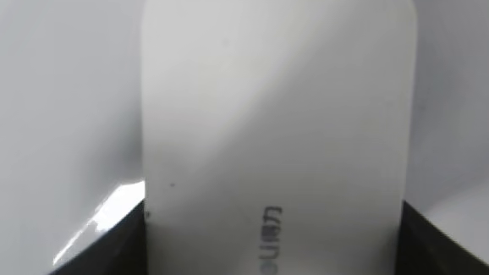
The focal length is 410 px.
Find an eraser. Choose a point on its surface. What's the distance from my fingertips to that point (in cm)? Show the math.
Where the fingertips would meet: at (268, 222), depth: about 12.1 cm
Eraser: at (276, 159), depth: about 9.3 cm
Ahead = object depth - fingertip depth = 9.3 - 12.1 = -2.8 cm
Right of the fingertips: about 0.2 cm
Down from the fingertips: about -2.0 cm
Distance = sqrt(ahead^2 + right^2 + down^2) = sqrt((-2.8)^2 + 0.2^2 + (-2.0)^2) = 3.4 cm
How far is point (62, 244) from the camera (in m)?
0.15
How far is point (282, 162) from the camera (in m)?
0.09
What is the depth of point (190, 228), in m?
0.10
